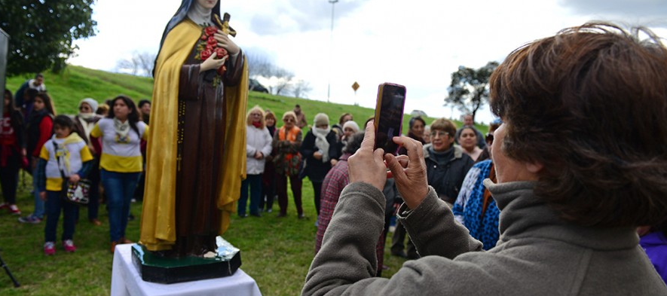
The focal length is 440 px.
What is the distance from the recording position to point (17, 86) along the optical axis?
1878 cm

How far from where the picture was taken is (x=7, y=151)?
264 inches

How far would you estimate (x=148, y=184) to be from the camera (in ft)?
9.63

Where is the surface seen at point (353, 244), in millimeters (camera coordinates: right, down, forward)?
(45, 223, 1019)

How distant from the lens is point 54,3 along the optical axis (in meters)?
7.33

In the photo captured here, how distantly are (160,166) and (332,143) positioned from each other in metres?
4.33

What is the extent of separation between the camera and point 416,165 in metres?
1.27

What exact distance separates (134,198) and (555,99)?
857cm

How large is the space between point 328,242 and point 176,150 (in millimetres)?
2137

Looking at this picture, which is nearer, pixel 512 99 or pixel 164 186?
pixel 512 99

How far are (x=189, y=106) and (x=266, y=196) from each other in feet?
19.7

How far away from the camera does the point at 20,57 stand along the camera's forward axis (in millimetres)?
7604

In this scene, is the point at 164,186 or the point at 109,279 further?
the point at 109,279

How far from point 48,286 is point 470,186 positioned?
397cm

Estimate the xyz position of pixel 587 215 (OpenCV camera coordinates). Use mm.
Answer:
(473, 126, 823)

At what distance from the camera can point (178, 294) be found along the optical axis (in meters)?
2.77

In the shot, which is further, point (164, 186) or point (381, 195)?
point (164, 186)

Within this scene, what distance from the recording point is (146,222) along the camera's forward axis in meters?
2.94

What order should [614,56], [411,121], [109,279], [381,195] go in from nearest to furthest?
1. [614,56]
2. [381,195]
3. [109,279]
4. [411,121]

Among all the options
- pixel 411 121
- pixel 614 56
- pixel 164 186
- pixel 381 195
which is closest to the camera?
pixel 614 56

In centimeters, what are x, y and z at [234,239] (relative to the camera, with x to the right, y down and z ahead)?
(-138, 127, 617)

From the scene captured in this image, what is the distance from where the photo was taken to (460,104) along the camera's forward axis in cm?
2810

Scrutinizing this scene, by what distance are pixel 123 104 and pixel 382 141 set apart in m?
4.59
